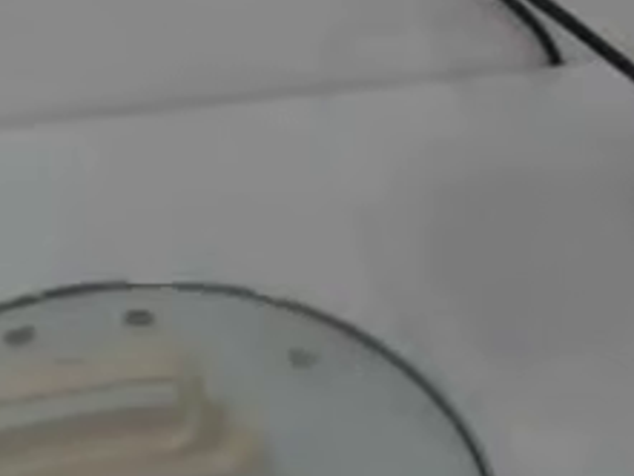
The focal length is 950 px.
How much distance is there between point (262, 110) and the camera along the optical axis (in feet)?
2.055

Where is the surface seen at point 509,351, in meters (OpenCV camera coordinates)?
(0.078, 0.048, 0.415)

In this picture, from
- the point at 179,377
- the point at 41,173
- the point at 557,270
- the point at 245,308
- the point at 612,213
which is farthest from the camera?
the point at 41,173

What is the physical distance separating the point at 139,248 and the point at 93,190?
0.243ft

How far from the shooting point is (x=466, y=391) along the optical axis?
39.3 centimetres

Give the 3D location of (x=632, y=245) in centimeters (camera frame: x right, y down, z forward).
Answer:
(14.6, 0.5, 48.6)

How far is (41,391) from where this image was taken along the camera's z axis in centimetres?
29.8

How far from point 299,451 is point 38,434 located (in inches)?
4.07

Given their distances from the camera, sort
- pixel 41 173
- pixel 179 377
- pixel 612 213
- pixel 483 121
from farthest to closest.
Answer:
pixel 483 121 > pixel 41 173 > pixel 612 213 > pixel 179 377

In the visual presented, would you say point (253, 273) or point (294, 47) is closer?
point (253, 273)

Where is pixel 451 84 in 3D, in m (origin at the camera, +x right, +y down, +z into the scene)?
(0.083, -0.098, 0.652)

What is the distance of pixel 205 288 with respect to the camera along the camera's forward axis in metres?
0.443

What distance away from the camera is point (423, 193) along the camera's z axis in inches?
20.87

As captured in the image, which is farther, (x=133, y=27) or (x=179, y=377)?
(x=133, y=27)

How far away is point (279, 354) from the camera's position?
16.02 inches

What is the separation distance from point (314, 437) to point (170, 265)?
141 millimetres

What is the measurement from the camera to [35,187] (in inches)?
21.25

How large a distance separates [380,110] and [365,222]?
0.452 ft

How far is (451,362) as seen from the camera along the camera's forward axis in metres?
0.409

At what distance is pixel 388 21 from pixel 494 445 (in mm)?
347

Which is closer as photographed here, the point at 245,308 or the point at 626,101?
the point at 245,308

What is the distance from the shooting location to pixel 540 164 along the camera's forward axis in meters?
0.556

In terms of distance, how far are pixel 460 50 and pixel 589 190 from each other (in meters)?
0.169
